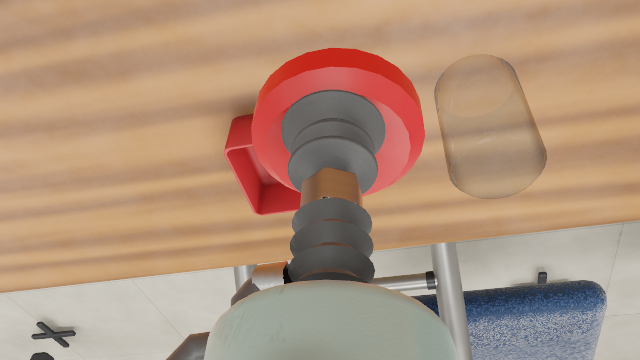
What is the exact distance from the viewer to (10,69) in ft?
1.46

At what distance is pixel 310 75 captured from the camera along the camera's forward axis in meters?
0.12

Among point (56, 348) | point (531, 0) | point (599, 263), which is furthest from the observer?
point (56, 348)

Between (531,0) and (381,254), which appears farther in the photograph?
(381,254)

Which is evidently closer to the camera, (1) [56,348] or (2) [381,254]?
(2) [381,254]

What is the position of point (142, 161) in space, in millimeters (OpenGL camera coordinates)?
(-176, 18, -517)

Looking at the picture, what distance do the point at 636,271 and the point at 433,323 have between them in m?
2.16

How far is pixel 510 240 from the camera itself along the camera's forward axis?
179.5cm

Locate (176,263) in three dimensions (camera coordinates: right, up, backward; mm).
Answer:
(-176, -103, -640)

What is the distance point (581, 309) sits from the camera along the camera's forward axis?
43.48 inches

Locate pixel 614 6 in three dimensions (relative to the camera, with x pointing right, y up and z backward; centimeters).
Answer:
(21.6, 12.7, -38.2)

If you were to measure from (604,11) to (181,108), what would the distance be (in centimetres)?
35.0

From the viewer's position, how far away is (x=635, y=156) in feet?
1.59

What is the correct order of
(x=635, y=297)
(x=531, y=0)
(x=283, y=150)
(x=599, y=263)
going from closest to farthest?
(x=283, y=150)
(x=531, y=0)
(x=599, y=263)
(x=635, y=297)

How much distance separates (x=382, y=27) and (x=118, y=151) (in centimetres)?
28.2

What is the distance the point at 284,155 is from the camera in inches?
5.15

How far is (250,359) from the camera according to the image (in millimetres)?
67

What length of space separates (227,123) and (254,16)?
11.2 cm

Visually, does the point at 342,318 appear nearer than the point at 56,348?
Yes

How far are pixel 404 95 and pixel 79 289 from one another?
2308 millimetres

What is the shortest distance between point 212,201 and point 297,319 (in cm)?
50.0

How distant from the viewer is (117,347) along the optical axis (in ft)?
8.21

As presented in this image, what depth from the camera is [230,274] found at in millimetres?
2017
